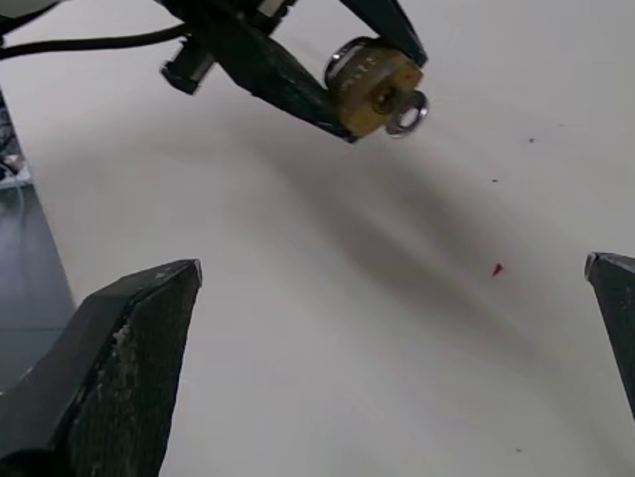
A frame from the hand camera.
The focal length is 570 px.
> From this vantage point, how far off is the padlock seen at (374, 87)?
154 millimetres
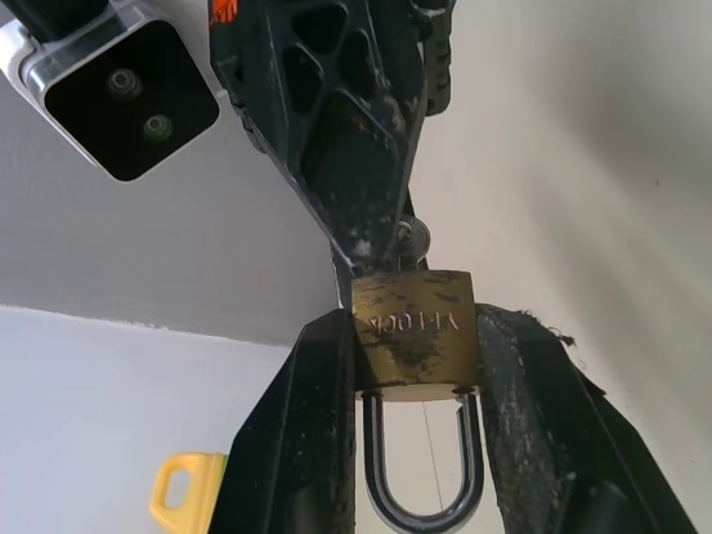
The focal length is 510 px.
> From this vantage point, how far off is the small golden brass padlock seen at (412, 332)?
90 millimetres
